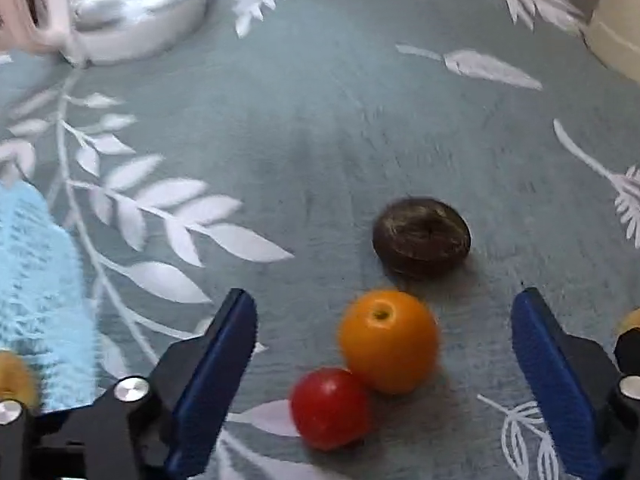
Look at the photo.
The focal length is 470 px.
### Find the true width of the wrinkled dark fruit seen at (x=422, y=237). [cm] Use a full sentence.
To fit around the wrinkled dark fruit seen at (x=422, y=237), the fingers should spread 4 centimetres.

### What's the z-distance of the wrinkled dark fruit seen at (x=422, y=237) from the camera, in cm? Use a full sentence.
The wrinkled dark fruit seen at (x=422, y=237) is at a depth of 20 centimetres.

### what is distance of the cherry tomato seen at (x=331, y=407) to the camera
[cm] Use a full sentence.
Seen from the camera, the cherry tomato seen at (x=331, y=407) lies at a depth of 14 centimetres.

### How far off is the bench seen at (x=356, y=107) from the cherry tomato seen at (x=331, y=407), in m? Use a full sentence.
A string stretched from the cherry tomato seen at (x=331, y=407) to the bench seen at (x=356, y=107) would measure 0.19 metres.

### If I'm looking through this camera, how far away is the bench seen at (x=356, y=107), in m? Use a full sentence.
The range from the camera to the bench seen at (x=356, y=107) is 0.29 metres.

